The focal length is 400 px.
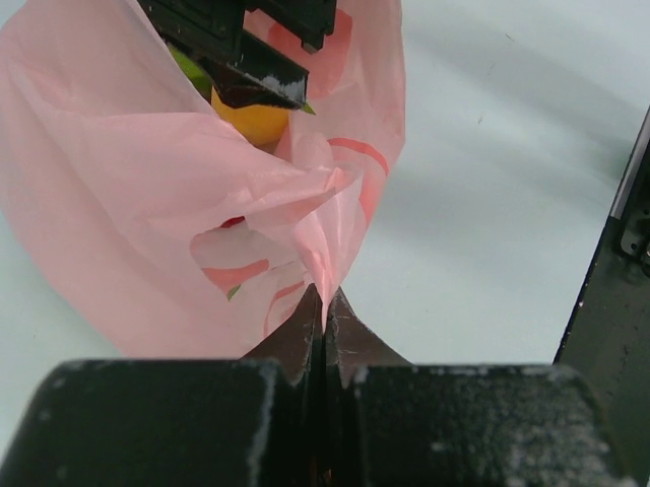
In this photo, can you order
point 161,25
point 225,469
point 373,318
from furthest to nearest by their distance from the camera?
point 373,318 > point 161,25 > point 225,469

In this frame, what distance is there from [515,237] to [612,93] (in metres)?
0.197

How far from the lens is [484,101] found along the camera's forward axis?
0.398 m

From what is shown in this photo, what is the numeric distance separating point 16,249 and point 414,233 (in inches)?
13.65

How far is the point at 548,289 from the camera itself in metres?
0.380

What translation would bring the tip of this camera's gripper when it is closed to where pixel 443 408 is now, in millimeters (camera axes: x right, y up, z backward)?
(11, 5, 118)

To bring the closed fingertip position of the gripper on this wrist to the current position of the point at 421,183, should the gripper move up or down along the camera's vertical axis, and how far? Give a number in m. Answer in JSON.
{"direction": "up", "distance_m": 0.079}

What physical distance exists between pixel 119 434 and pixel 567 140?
0.471 m

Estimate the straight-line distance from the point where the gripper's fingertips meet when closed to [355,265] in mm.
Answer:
215

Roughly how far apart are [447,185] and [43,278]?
1.209 feet

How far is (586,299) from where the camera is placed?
38.1 cm

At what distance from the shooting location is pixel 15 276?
0.329 meters

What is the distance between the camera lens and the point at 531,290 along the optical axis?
1.241 ft

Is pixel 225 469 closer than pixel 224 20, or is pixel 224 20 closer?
pixel 225 469

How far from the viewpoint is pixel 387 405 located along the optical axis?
0.032 meters

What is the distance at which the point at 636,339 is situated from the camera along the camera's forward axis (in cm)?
37.9

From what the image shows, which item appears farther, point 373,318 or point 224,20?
point 373,318

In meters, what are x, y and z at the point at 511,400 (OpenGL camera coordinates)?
(0.015, -0.013, -0.032)

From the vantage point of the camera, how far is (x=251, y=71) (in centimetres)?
20.4

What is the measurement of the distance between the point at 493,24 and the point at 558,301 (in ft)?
0.953

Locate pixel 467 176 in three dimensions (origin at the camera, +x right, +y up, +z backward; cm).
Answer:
(13.6, 6.9, -38.6)

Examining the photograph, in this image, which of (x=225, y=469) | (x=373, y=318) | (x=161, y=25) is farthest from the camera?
(x=373, y=318)

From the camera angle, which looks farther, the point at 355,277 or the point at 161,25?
the point at 355,277

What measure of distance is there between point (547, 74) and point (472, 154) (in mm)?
126

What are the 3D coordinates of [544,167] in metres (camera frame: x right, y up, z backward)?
(0.217, 0.079, -0.396)

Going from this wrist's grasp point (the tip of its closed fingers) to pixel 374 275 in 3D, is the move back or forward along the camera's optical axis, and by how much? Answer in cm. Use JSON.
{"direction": "forward", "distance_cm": 21.4}

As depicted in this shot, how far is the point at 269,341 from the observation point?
91 millimetres
